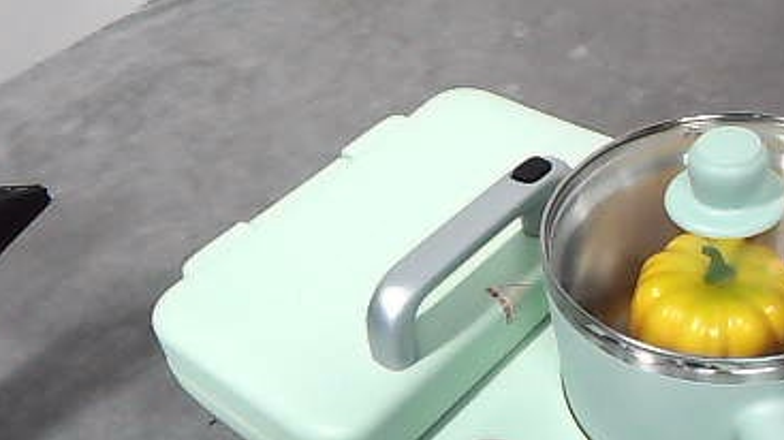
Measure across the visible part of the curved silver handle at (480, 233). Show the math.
Real size ≈ 13.2 cm
Edge pixels: (371, 348), (552, 158)
Size in the image = √((552 - 371)² + (348 - 158)²) = 262 px
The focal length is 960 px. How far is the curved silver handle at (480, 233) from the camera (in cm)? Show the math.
Depth = focal length × real size / size in the image = 960 × 13.2 / 262 = 48.4 cm
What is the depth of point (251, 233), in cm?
53.5
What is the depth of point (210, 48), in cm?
86.1
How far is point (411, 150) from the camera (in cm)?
56.6
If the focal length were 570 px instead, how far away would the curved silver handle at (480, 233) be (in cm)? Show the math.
Depth = focal length × real size / size in the image = 570 × 13.2 / 262 = 28.7 cm
